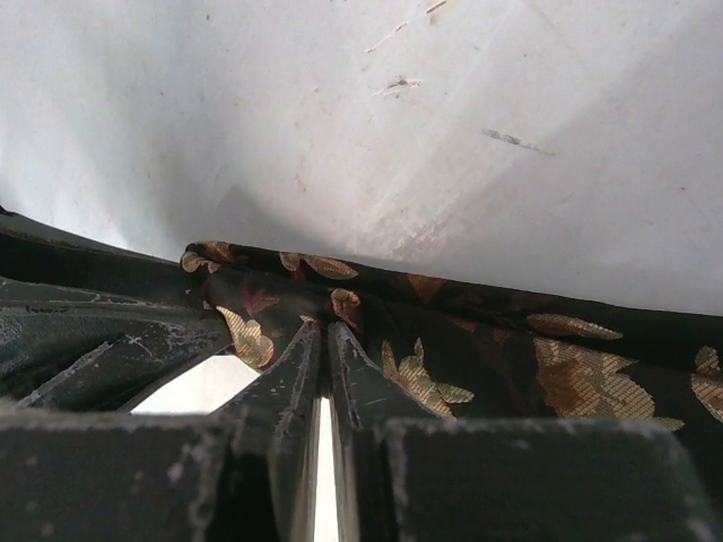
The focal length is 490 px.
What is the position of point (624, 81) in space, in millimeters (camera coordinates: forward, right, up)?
(102, 53, 38)

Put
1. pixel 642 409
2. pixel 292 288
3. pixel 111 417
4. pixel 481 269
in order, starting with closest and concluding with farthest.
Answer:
pixel 111 417, pixel 642 409, pixel 481 269, pixel 292 288

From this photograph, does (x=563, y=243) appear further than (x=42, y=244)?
No

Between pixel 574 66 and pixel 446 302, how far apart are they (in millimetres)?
63

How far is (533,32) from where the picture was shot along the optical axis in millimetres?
108

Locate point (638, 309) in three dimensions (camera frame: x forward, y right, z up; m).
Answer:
(0.112, 0.061, -0.009)

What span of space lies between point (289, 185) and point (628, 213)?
96mm

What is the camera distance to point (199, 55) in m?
0.161

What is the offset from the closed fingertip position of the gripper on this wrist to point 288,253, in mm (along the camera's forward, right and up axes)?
(16, -13, 24)

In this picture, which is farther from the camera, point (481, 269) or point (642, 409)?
point (481, 269)

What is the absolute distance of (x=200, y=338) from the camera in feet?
0.518

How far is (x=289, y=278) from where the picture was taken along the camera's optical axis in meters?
0.162

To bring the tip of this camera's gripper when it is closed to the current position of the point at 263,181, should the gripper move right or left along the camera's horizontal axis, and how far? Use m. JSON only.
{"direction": "left", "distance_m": 0.021}

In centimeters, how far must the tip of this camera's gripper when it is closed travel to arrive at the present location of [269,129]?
6.6

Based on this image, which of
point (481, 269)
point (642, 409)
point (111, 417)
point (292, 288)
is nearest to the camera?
point (111, 417)

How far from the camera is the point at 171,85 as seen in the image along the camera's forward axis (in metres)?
0.173

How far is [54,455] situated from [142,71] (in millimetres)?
184

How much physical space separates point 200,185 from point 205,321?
0.056 metres

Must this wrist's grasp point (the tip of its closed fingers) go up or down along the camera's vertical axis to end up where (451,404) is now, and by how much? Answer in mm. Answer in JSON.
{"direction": "down", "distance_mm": 18}

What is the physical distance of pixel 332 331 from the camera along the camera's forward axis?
0.427 feet

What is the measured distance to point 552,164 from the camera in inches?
4.49

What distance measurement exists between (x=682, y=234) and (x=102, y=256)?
0.556ft

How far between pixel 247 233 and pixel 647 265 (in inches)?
4.84

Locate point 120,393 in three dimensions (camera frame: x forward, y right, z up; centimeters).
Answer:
(15.2, -7.8, -4.0)

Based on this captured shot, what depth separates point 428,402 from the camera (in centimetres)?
13.5

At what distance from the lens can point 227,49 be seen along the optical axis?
0.154 metres

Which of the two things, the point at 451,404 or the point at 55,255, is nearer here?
the point at 451,404
